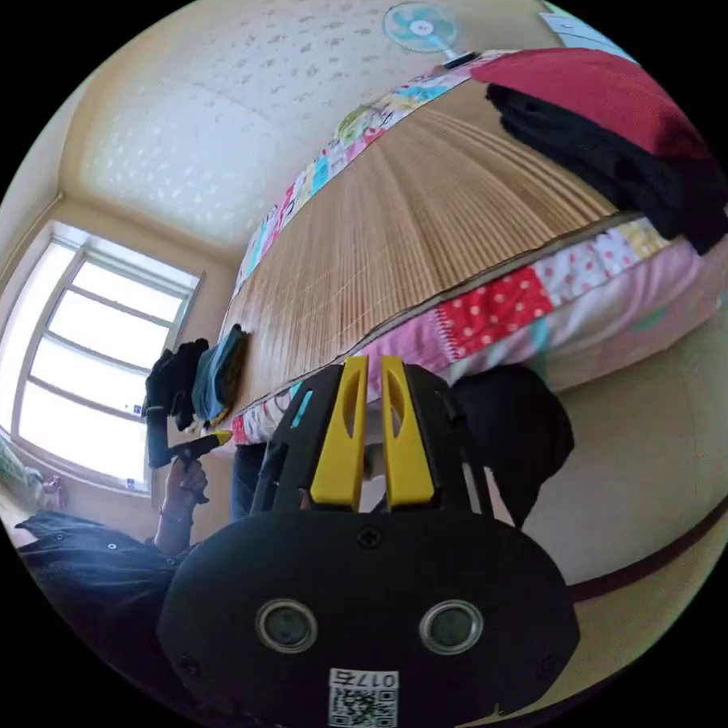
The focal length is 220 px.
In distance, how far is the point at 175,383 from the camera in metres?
0.657

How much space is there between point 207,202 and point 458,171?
181.6cm

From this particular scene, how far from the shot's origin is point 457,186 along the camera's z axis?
0.237 metres

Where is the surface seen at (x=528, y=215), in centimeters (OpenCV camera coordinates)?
(16.6, -15.0, 16.1)

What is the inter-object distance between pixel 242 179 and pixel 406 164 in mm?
1433

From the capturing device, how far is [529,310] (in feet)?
0.518

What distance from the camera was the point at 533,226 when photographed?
155 millimetres

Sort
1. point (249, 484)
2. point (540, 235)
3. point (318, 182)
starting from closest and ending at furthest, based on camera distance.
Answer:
point (540, 235) < point (249, 484) < point (318, 182)

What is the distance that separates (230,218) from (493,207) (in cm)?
187.6

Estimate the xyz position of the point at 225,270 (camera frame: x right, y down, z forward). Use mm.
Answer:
(-1194, -797, 1625)

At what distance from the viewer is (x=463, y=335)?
7.84 inches

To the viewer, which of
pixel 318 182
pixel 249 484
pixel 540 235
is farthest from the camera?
pixel 318 182

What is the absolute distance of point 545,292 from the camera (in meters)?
0.147

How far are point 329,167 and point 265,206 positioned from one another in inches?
32.70

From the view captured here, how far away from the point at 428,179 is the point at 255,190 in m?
1.522

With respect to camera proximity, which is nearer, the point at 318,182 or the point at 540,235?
the point at 540,235

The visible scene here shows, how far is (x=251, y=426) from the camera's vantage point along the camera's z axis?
1.601ft

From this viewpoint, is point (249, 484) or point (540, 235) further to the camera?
point (249, 484)

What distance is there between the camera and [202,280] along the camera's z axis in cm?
149.0

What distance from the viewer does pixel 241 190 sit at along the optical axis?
1.144 m

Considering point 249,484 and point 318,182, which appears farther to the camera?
point 318,182

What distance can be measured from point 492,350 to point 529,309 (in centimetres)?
5.0

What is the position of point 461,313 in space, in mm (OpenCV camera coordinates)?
(94, -48, 201)
